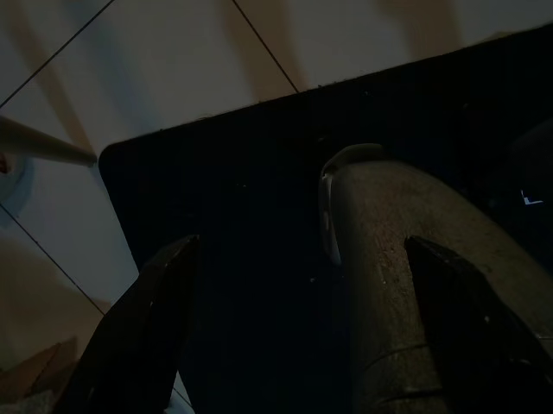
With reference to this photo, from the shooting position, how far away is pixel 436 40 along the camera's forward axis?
1.664ft

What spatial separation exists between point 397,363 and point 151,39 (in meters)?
0.57

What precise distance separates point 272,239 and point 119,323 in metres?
0.50

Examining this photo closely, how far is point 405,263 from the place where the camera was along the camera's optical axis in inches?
4.85

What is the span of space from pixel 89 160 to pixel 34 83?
0.489 feet

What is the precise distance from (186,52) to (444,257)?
53.9cm

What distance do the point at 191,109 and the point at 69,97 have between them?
7.73 inches

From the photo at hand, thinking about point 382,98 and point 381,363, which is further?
point 382,98

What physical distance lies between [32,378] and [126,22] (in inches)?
22.09

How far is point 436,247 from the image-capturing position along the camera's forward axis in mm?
98

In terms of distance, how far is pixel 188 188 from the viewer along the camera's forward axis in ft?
1.86

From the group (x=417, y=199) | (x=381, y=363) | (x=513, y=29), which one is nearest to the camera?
(x=381, y=363)

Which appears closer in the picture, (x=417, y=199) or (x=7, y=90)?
(x=417, y=199)

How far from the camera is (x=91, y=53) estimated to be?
0.54 meters

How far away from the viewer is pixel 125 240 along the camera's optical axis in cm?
59.4

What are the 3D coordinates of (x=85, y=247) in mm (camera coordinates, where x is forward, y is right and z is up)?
(605, -336, -71)

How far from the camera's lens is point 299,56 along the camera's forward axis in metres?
0.53

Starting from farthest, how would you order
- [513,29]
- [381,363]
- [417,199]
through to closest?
[513,29] → [417,199] → [381,363]

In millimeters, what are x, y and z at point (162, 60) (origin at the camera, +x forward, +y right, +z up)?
(535, -180, 223)

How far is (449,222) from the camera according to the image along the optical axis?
0.14 meters

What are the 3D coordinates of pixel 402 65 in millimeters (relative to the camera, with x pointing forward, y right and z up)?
(517, 180, 209)

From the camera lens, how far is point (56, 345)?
2.123 ft
